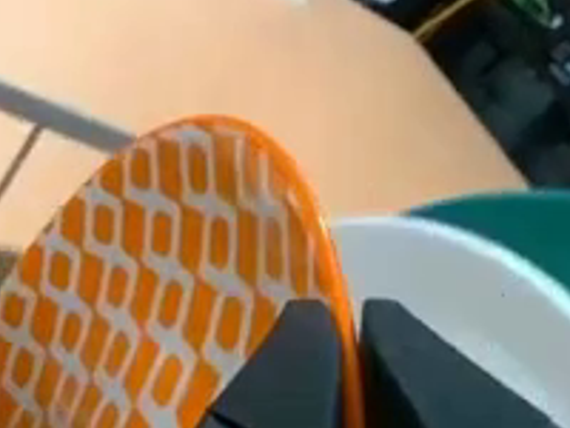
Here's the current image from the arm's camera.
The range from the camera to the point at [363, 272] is 10.6 inches.
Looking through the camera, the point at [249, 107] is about 32.7 inches away.
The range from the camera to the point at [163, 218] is 6.3 inches.
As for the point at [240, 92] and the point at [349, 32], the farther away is the point at [349, 32].
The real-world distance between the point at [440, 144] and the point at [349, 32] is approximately 8.4 inches.
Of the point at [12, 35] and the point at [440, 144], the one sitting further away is the point at [440, 144].
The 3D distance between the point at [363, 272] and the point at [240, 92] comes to 23.3 inches.
